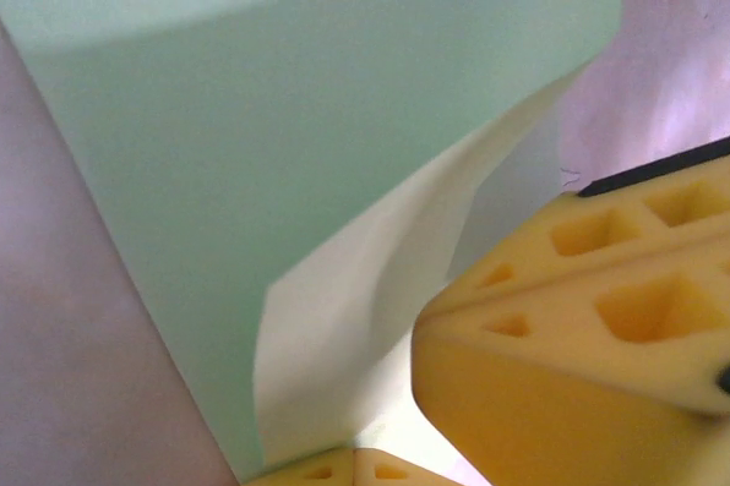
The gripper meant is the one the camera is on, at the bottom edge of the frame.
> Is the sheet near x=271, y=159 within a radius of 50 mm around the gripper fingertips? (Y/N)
N.
